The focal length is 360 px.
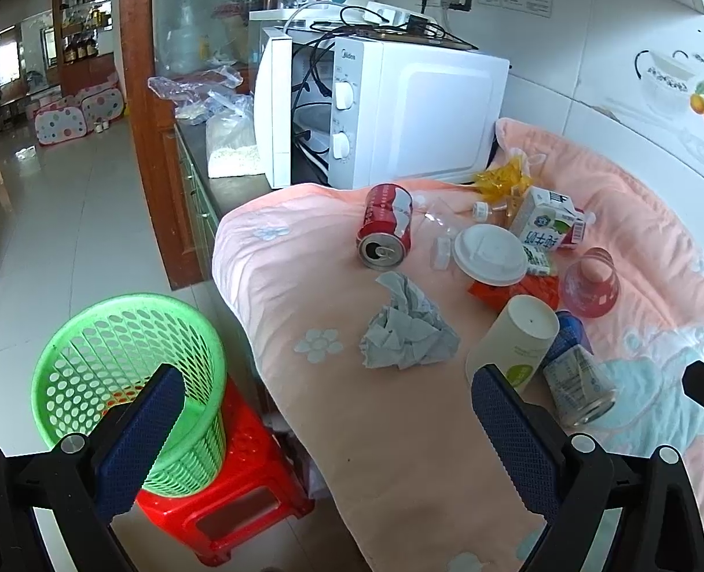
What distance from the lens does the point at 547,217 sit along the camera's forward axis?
1.292 feet

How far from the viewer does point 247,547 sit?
73.4cm

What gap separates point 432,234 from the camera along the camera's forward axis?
48.7cm

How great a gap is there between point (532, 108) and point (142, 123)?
107.5 cm

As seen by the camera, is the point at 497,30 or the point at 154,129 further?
the point at 154,129

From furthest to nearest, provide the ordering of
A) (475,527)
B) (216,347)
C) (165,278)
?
(165,278), (216,347), (475,527)

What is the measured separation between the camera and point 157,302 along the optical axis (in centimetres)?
43.6

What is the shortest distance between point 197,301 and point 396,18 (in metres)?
1.208

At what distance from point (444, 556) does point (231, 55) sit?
136.1 centimetres

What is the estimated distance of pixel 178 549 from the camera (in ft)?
2.250

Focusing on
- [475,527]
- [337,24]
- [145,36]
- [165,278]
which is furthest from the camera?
[165,278]

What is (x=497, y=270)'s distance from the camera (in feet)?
1.201

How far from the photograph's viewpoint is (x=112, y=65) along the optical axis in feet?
10.084

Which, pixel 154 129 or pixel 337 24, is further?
pixel 154 129

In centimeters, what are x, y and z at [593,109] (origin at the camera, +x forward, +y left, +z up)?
(43.9, -40.8, 28.2)

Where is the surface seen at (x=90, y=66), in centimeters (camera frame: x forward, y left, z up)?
(296.2, 328.9, 276.8)

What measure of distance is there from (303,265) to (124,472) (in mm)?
360

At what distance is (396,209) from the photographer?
0.415m

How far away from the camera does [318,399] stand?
11.82 inches

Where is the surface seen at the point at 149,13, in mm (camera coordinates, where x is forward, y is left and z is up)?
(675, 571, 781)

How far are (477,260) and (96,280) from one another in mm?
1638

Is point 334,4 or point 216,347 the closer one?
point 216,347

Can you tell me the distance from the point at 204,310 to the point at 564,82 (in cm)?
133.5
